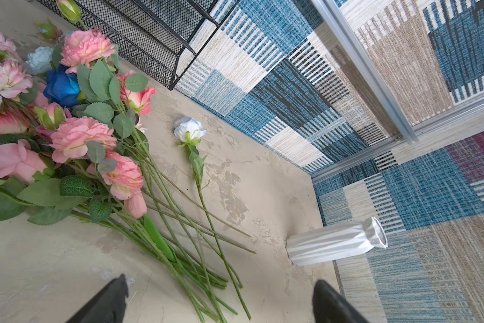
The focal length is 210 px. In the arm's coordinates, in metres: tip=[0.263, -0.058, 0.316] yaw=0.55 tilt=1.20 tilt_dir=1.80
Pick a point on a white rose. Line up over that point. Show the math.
White rose: pixel (39, 58)
Where the gripper would land: (75, 322)
Error right in the image ~ -0.170 m
Error up in the image ~ 0.321 m
Image right, in the arm's axes = (cos(yaw), sin(yaw)) = (cos(0.55), sin(0.55)) = (0.853, 0.523)
Image up, in the arm's axes = (-sin(yaw), cos(yaw)) = (-0.523, 0.853)
Move = error right * image right + error up * image up = -0.170 * (0.853, 0.523) + 0.321 * (-0.523, 0.853) = (-0.313, 0.185) m
New position = tip + move = (0.263, -0.058) + (-0.313, 0.185) = (-0.050, 0.127) m
Distance to move = sqrt((-0.313)**2 + 0.185**2) = 0.364 m
Lined up before moving (within 0.02 m)? 0.364 >= 0.02, so no
